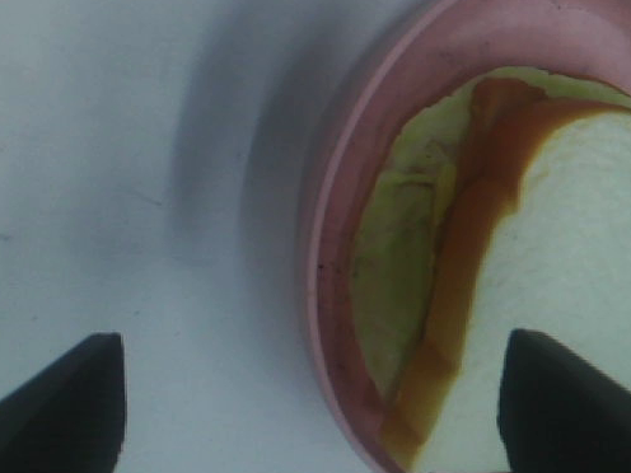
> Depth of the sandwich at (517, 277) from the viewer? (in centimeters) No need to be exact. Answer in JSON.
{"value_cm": 21}
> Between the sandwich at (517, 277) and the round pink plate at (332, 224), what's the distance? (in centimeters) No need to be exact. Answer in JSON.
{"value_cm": 6}
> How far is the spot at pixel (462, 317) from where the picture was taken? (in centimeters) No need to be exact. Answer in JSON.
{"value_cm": 20}
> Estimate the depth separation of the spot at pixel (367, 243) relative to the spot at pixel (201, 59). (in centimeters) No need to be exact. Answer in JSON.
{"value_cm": 3}
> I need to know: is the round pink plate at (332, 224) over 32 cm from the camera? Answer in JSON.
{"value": false}
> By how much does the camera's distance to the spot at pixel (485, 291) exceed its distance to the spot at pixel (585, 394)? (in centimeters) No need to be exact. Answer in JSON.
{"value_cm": 11}
